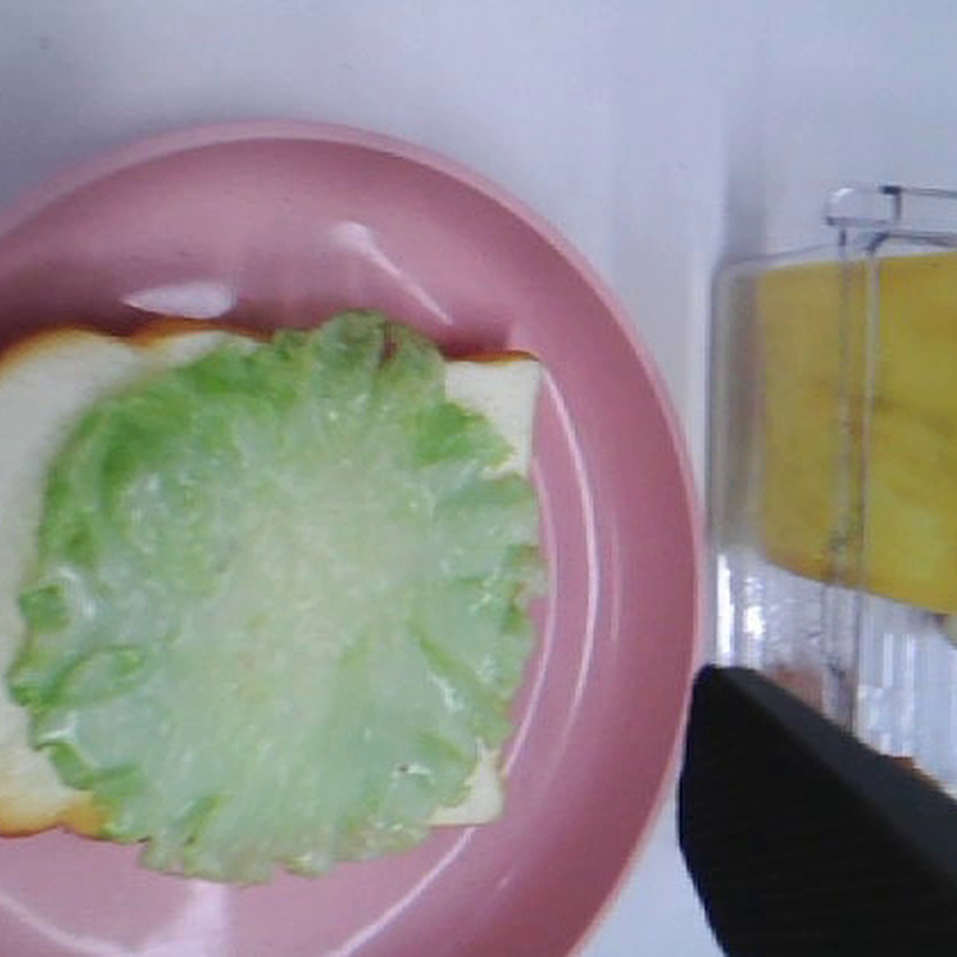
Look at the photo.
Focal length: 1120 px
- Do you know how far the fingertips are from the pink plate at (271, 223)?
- about 13.8 centimeters
